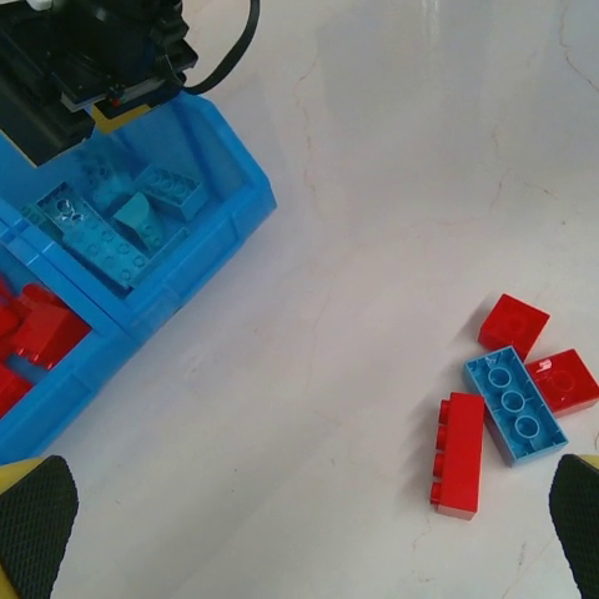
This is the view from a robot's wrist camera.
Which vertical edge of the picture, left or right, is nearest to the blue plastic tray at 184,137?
left
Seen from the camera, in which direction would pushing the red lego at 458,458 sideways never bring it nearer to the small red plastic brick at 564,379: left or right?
left
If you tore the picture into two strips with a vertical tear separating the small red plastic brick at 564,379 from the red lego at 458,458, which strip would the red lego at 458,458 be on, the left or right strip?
left
